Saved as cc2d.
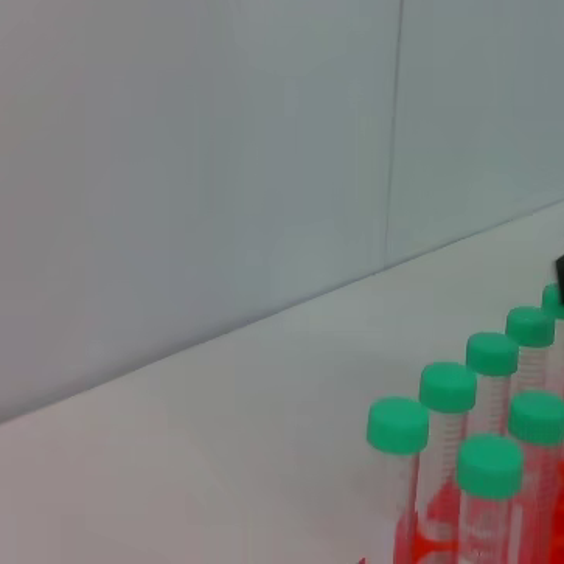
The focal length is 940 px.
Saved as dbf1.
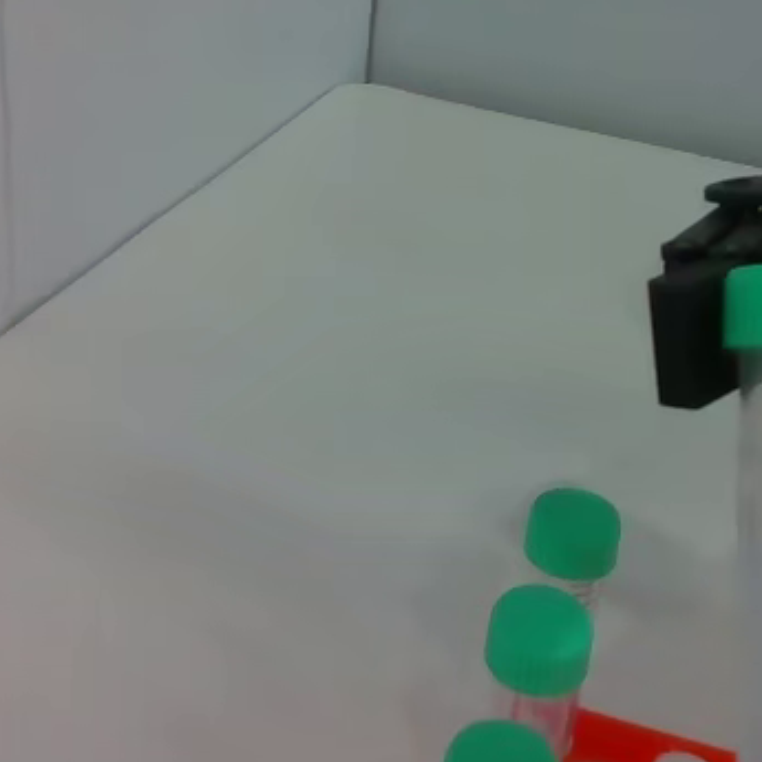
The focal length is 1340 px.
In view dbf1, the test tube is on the right.
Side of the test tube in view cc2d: right.
